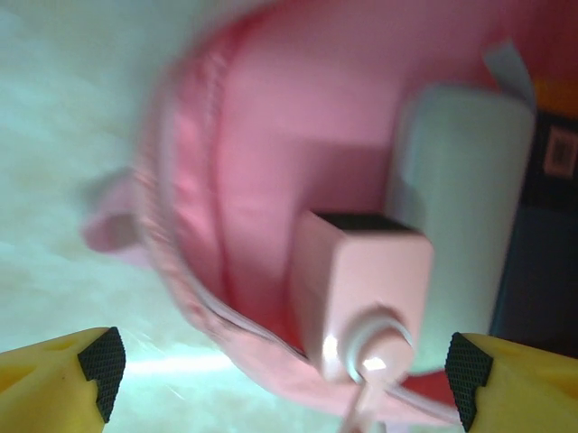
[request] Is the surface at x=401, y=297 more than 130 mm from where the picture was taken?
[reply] yes
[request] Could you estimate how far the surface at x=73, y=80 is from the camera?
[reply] 188 mm
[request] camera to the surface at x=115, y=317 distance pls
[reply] 216 mm
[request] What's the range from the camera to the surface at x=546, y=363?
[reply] 73 mm
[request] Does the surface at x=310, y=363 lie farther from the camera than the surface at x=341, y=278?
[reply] yes
